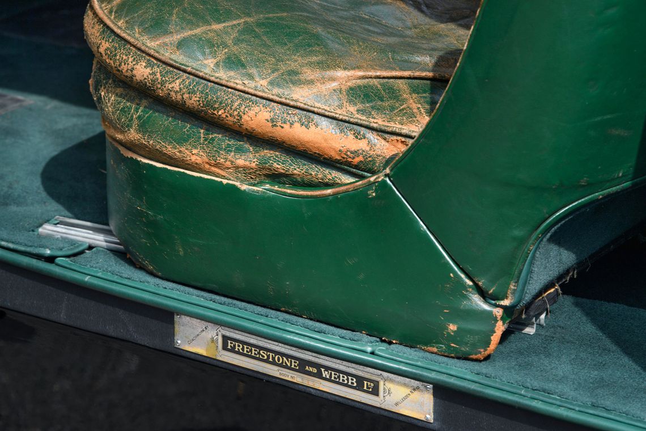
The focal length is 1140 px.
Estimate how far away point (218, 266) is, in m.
1.27
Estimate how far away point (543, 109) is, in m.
1.05
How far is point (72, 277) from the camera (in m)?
1.33
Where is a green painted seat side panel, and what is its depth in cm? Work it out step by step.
Pixel: (301, 254)
Edge pixels: (110, 193), (501, 316)
Apparent span = √((501 - 110)² + (316 - 193)²) = 410 px
Actual span ≈ 43.7 cm
Distance = focal length × actual span / apparent span = 1140 × 43.7 / 410 = 121.5 cm
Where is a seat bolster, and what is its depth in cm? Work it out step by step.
Pixel: (245, 108)
Edge pixels: (87, 38), (389, 160)
Apparent span = √((389 - 87)² + (160 - 38)²) = 326 px
Actual span ≈ 33.7 cm
Distance = focal length × actual span / apparent span = 1140 × 33.7 / 326 = 117.8 cm
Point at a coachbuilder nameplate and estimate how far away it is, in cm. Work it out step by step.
Pixel: (305, 368)
Edge pixels: (175, 329), (430, 405)
Apparent span = √((430 - 175)² + (405 - 329)²) = 266 px
Actual span ≈ 29.1 cm
Distance = focal length × actual span / apparent span = 1140 × 29.1 / 266 = 124.7 cm
